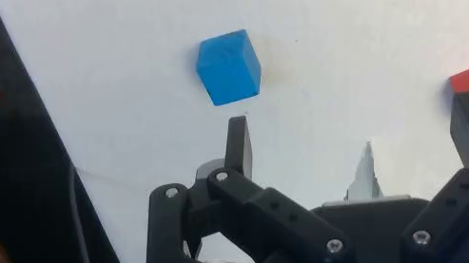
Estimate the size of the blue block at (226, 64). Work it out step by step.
Actual span ≈ 6.6 cm
Edges: (218, 36), (237, 100)
Apparent span = √((237 - 218)² + (100 - 36)²) = 67 px
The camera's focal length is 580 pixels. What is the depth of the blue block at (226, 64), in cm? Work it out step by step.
Depth = focal length · actual span / apparent span = 580 · 6.6 / 67 = 57.1 cm
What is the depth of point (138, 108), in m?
0.667
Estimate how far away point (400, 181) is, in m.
0.734
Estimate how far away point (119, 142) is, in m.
0.707
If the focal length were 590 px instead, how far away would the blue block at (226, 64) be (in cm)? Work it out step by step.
Depth = focal length · actual span / apparent span = 590 · 6.6 / 67 = 58.1 cm
